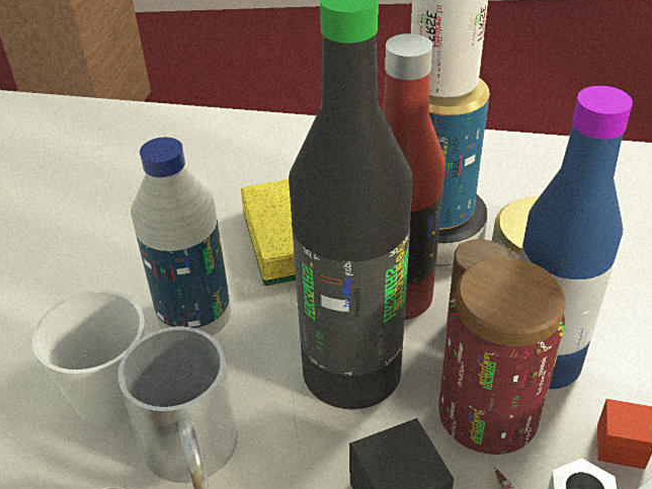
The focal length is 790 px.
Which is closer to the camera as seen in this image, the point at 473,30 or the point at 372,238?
the point at 372,238

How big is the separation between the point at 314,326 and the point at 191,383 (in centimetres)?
10.7

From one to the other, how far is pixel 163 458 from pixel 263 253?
0.664 feet

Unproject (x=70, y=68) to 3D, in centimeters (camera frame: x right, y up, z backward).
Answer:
(-68.4, 47.1, -210.0)

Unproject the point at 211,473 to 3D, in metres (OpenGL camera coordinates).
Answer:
(-0.079, -0.157, -0.543)

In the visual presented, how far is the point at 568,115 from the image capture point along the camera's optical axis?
235.4 centimetres

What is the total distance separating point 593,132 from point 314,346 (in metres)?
0.23

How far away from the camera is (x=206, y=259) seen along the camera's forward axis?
1.927 feet

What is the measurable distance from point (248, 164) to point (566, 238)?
1.291 ft

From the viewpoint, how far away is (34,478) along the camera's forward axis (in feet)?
1.79

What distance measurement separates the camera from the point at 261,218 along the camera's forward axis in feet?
2.29

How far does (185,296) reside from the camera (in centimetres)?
60.0

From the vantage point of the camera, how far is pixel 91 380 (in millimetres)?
525

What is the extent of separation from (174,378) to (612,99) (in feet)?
1.13

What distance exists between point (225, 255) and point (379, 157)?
29.1cm

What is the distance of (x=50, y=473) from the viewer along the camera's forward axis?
1.802 ft

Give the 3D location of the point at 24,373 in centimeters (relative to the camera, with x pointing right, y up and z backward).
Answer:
(-23.6, -10.1, -61.5)

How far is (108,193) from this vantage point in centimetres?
77.9

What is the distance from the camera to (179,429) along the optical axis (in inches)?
19.30
